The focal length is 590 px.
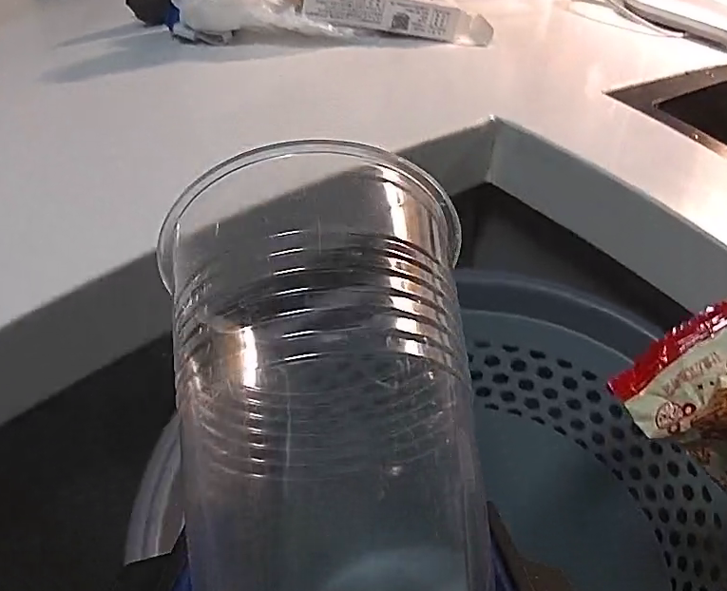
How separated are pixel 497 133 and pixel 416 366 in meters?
0.21

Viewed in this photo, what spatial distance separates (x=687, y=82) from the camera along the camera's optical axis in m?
0.37

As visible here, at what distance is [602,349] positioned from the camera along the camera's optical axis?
26.8 centimetres

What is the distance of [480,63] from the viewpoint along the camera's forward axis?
12.95 inches

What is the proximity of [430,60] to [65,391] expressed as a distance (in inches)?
10.41

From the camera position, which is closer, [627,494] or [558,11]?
[627,494]

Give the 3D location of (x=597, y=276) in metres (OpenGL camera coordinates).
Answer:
(0.118, 0.012, -0.278)

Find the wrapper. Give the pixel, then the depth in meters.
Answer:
(707, 396), 0.132 meters

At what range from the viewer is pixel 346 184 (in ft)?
0.34

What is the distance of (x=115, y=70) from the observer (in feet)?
1.01

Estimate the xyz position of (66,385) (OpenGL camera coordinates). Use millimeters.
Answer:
(-100, -28, -177)

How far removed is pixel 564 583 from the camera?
8.5 centimetres

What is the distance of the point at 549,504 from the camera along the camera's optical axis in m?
0.33

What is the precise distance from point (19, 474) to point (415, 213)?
6.98 inches

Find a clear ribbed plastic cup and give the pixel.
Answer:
[327,434]

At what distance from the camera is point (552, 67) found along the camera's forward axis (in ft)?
1.10

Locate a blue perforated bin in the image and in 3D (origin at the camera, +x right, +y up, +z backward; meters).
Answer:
[618, 471], at (0.142, -0.094, -0.290)

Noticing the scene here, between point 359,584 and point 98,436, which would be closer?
point 359,584

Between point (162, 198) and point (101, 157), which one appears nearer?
point (162, 198)

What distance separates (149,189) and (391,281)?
0.14 meters

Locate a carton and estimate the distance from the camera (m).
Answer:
(393, 7), 0.335 m
